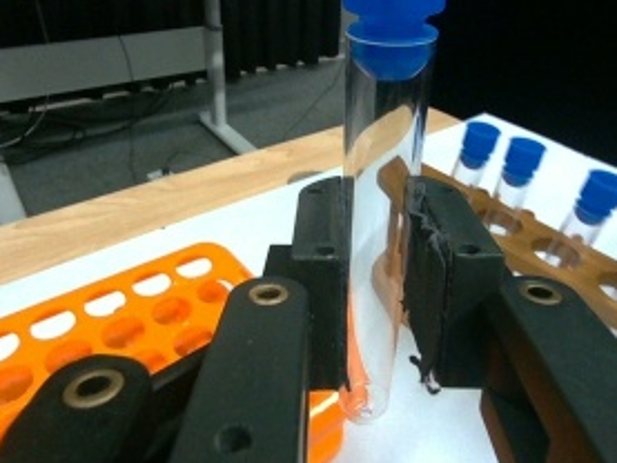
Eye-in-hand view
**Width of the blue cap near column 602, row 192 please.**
It's about 1.4 cm across.

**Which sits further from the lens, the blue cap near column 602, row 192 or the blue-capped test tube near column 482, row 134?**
Probably the blue-capped test tube.

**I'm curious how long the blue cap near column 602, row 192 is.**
I'd put the blue cap near column 602, row 192 at 2.2 cm.

